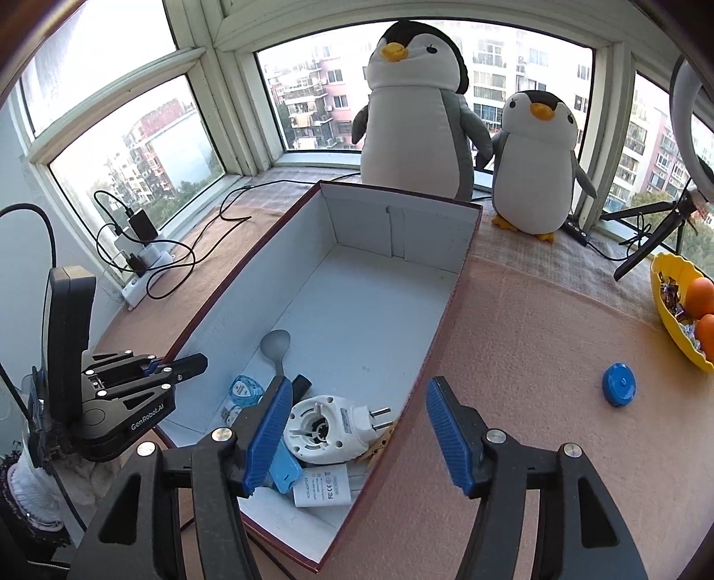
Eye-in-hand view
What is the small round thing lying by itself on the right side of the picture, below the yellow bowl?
It is a blue plastic cap or lid.
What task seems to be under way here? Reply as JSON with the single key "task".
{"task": "using a robot gripper to pick up or put away small items in an open box"}
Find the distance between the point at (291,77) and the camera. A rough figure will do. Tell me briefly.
About 0.42m.
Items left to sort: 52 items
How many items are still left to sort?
There are 52 items left to sort.
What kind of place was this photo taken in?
It was taken indoors, at a table beside windows that look out on apartment buildings.
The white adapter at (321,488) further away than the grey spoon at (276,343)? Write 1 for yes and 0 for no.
0
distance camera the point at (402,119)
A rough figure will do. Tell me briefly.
Depth: 0.29m.
